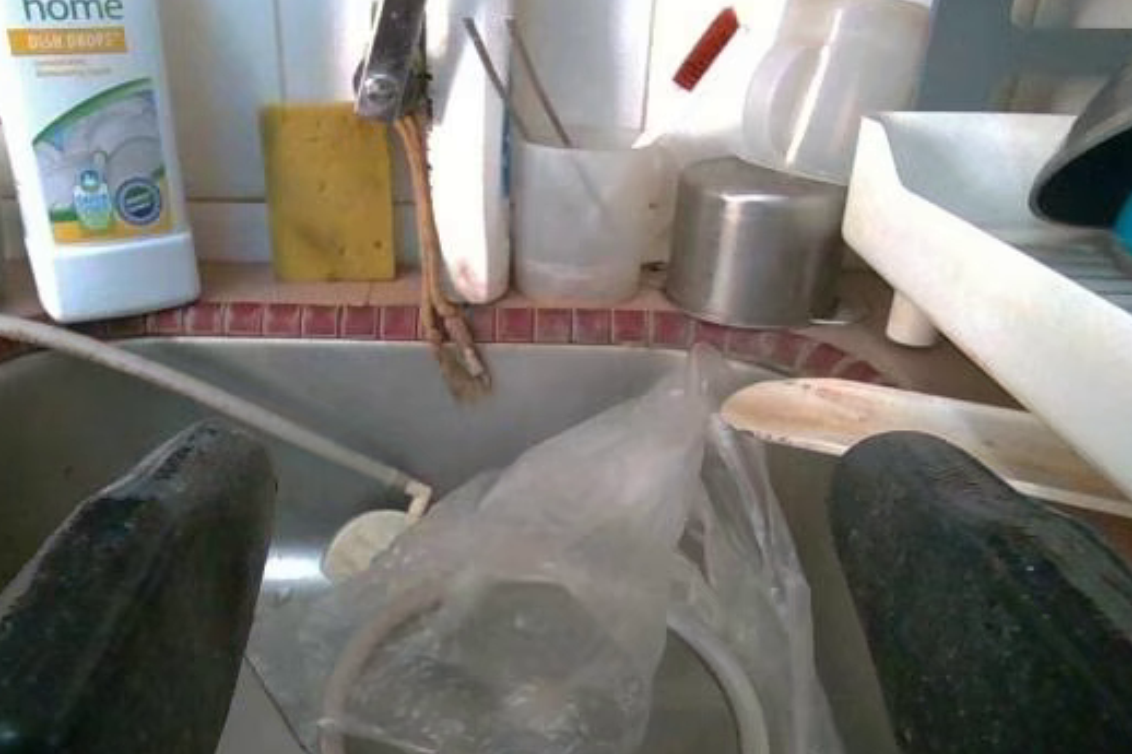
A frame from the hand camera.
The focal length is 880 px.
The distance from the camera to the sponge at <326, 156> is 44 cm.
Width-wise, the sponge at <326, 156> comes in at 6 cm.
